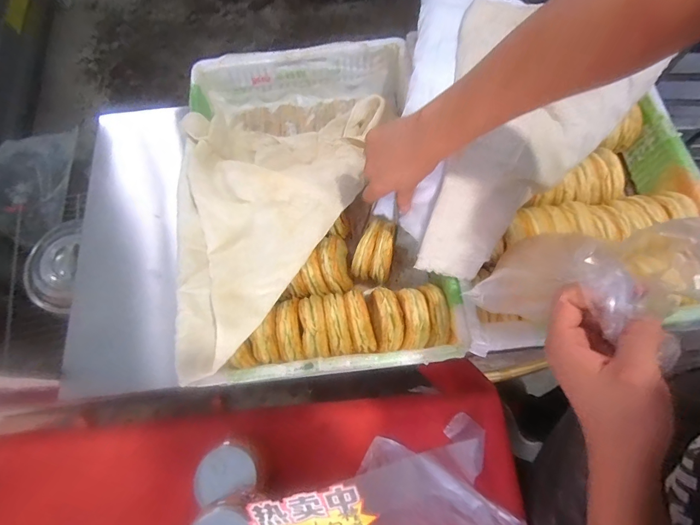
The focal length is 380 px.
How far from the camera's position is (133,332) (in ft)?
2.524

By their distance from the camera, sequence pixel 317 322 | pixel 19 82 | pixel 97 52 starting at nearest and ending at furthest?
pixel 317 322 < pixel 19 82 < pixel 97 52

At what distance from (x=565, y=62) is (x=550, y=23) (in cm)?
3.2

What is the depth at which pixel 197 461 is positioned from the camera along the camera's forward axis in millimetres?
696

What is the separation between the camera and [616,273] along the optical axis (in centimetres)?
29.1

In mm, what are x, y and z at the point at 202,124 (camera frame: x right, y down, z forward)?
(-265, -247, 685)

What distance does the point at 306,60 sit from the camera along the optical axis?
73.5 centimetres

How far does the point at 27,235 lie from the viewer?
134.0 cm

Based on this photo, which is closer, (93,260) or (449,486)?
(449,486)

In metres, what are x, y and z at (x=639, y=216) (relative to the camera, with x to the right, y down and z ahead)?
(0.464, -0.074, 0.612)

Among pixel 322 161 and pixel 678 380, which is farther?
pixel 322 161

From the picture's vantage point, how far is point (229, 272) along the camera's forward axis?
57.3 cm

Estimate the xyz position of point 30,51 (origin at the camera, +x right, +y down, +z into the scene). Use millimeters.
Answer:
(-1586, -1046, 1892)

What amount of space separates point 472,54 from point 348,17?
1.858 meters

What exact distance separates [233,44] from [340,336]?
178.2 centimetres

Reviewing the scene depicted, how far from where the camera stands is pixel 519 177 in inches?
20.61

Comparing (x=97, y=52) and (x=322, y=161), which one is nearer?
(x=322, y=161)

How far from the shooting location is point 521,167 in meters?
0.517

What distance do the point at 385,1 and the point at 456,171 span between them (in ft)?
6.898

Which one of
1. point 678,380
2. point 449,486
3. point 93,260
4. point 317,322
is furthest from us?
point 93,260

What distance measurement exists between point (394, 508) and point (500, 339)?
0.369 metres

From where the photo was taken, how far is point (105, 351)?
0.711 m

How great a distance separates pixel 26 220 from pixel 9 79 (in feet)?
3.057
